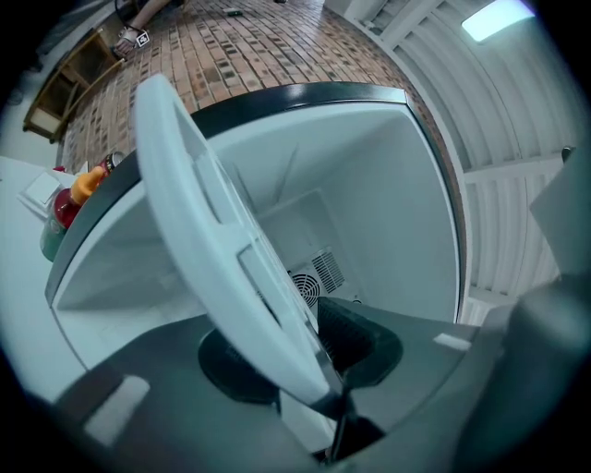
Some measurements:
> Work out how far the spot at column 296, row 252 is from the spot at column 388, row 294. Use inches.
7.7 inches
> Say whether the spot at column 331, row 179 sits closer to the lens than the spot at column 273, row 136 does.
No
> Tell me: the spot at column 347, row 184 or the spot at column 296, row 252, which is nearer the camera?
The spot at column 347, row 184
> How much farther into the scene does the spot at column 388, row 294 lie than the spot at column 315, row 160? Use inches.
4.0 inches
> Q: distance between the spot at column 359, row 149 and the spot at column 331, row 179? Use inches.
3.5 inches
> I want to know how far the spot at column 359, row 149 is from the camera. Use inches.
5.5 inches
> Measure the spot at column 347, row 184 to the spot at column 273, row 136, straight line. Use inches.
6.4 inches
